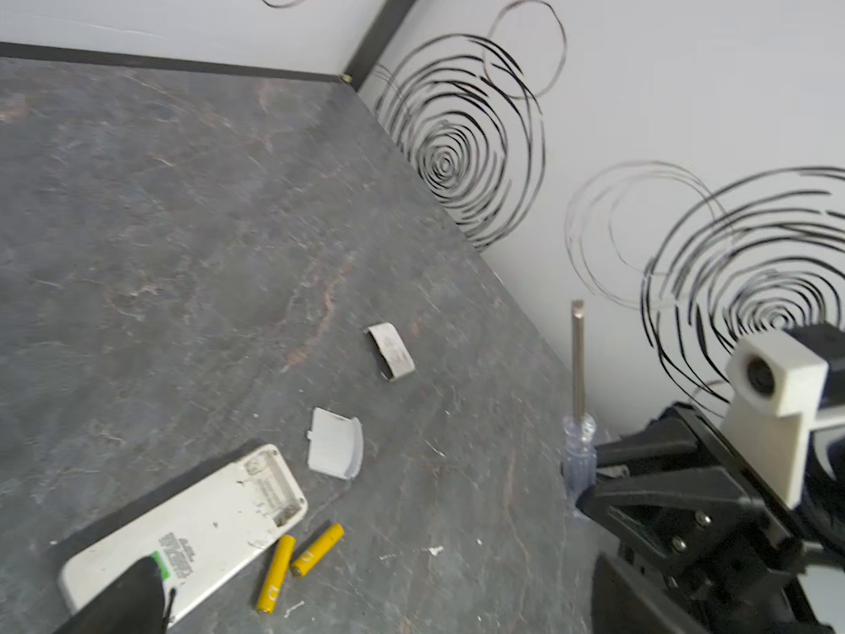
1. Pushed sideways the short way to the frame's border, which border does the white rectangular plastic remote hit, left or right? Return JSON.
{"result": "left"}
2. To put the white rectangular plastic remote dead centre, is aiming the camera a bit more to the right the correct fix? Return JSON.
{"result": "no"}
